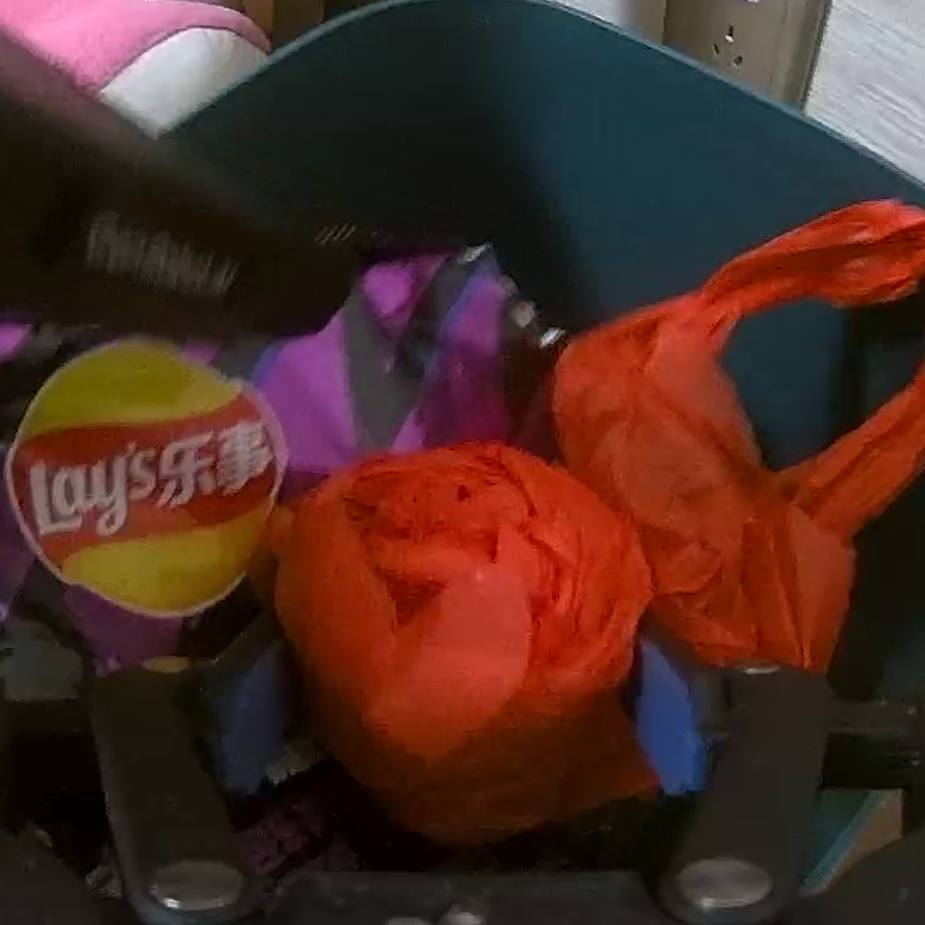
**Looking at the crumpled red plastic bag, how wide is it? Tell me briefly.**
About 0.05 m, judging by the image.

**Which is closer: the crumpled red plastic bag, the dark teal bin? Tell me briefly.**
The crumpled red plastic bag sits closer.

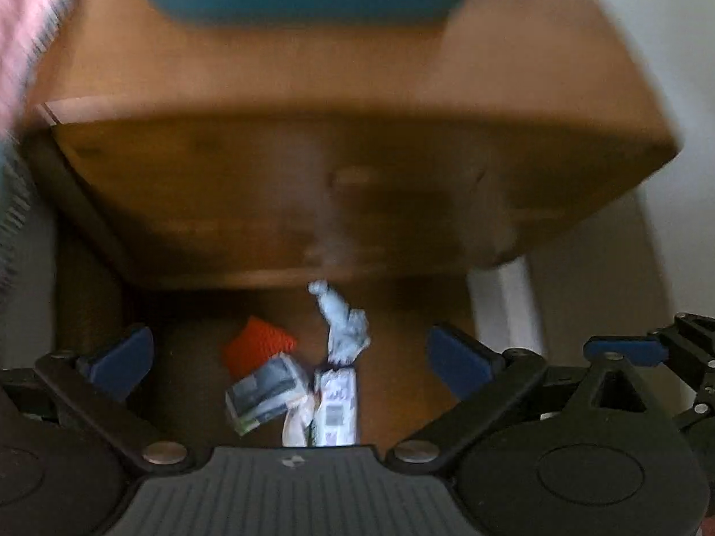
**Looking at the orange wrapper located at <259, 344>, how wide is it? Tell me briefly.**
About 0.06 m, judging by the image.

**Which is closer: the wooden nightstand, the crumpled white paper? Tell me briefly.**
The wooden nightstand sits closer.

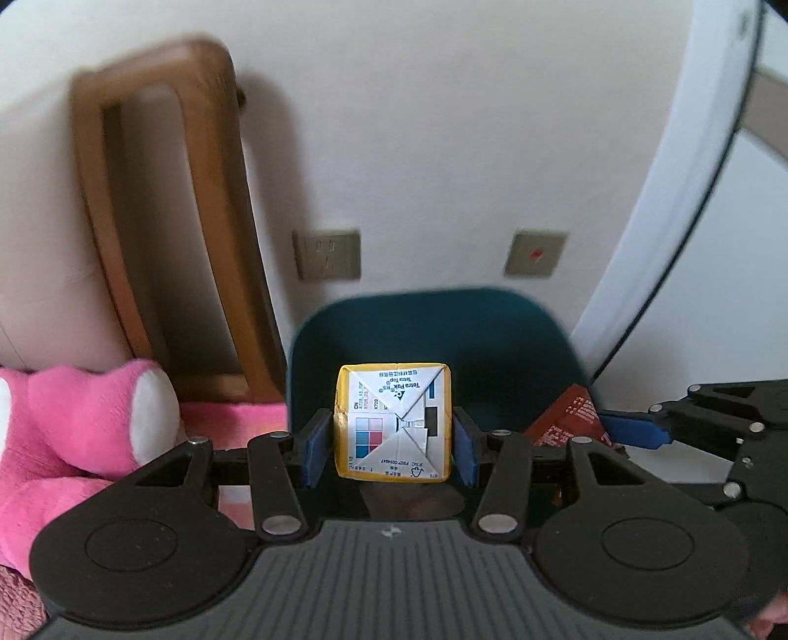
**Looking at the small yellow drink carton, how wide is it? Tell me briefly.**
About 0.04 m, judging by the image.

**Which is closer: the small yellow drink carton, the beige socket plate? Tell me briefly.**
The small yellow drink carton sits closer.

